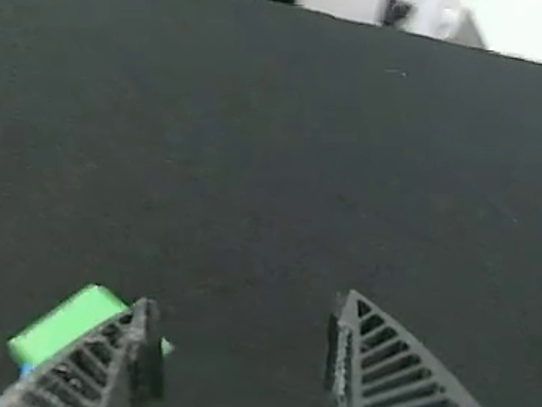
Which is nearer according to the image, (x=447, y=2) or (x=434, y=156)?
(x=434, y=156)

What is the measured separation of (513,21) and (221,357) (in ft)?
2.290

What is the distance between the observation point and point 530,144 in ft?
1.089

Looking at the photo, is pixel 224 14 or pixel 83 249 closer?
pixel 83 249

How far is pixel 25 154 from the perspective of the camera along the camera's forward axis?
0.831ft

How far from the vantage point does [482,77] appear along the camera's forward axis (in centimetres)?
36.6

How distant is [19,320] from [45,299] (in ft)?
0.035

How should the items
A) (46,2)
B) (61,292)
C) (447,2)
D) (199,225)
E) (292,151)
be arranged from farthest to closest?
(447,2), (46,2), (292,151), (199,225), (61,292)

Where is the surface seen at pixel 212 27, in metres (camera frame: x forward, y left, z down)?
(0.344, 0.030, -0.090)

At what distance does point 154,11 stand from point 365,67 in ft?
0.365

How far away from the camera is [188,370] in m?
0.208

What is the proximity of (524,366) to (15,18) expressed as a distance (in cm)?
26.3

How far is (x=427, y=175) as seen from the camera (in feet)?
0.980

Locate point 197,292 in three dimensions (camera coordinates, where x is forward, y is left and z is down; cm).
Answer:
(22.8, 2.5, 3.1)

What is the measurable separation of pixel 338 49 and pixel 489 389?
19.3cm

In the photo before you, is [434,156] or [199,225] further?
[434,156]

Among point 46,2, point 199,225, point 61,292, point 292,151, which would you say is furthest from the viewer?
point 46,2

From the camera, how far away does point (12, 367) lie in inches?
7.66

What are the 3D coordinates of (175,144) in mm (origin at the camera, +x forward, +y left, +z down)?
(276, 40, -25)

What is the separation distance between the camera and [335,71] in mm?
340

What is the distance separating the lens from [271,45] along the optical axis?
34.4 cm

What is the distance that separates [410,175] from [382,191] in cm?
1.9

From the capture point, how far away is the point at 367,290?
9.71 inches
